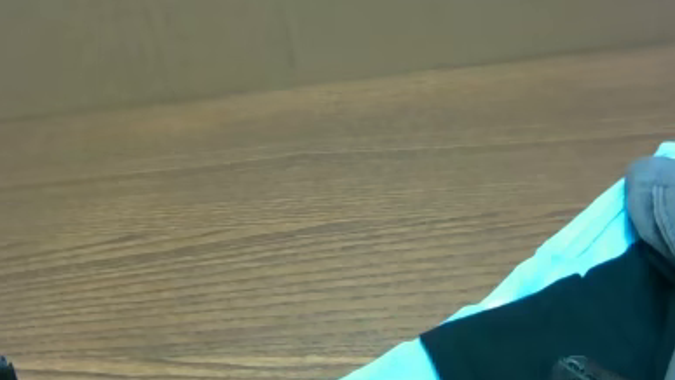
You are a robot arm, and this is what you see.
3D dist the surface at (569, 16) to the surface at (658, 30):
3 inches
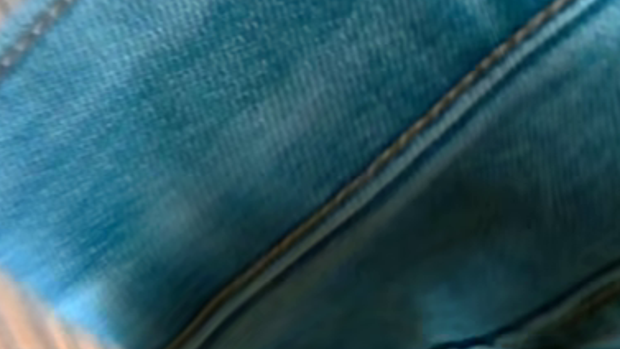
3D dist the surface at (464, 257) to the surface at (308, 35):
2 inches
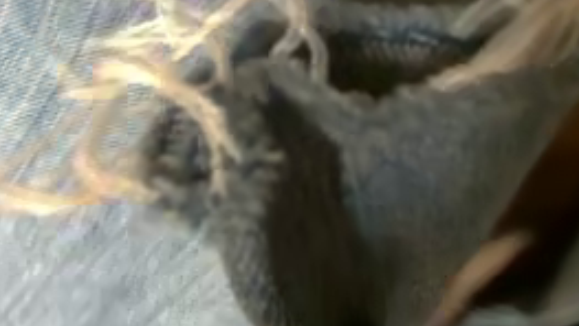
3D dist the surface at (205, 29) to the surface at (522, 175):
2 inches
